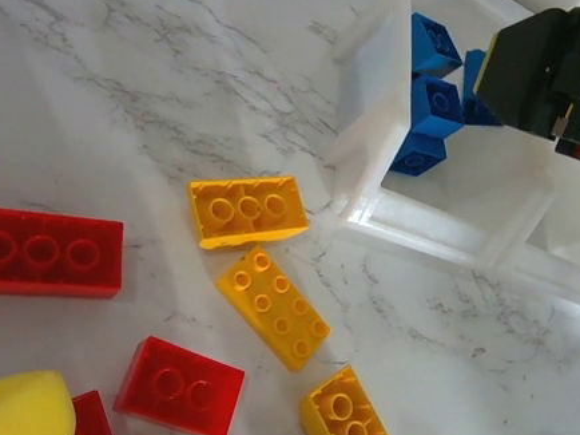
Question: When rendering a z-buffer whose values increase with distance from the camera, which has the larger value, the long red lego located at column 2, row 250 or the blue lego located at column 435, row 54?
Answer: the blue lego

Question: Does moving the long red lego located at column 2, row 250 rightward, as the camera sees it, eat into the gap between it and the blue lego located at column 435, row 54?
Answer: yes

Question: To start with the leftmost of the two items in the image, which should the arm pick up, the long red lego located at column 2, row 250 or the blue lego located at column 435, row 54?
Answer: the long red lego

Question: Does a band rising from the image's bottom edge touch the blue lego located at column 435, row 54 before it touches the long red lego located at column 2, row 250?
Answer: no

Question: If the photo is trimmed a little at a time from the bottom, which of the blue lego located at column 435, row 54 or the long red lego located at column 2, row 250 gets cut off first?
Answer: the long red lego

